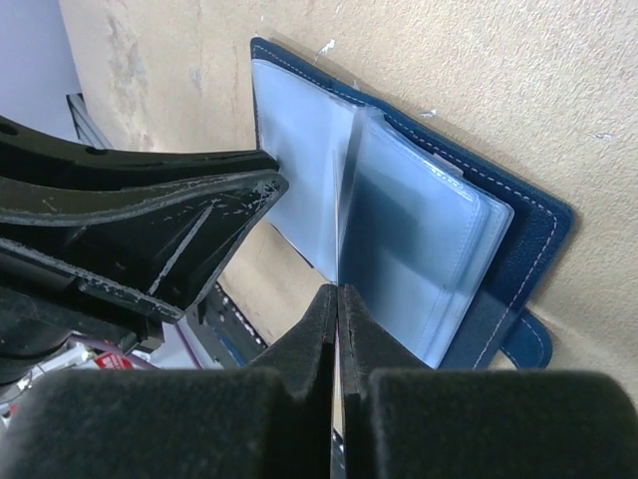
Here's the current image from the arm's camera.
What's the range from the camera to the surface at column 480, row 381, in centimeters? 3.3 cm
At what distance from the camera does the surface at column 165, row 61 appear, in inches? 12.2 in
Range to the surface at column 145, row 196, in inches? 7.1 in
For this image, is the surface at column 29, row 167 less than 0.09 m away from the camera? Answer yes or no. No
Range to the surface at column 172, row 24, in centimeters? 27.9 cm
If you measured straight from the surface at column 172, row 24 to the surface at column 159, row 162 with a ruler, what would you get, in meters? 0.130 m
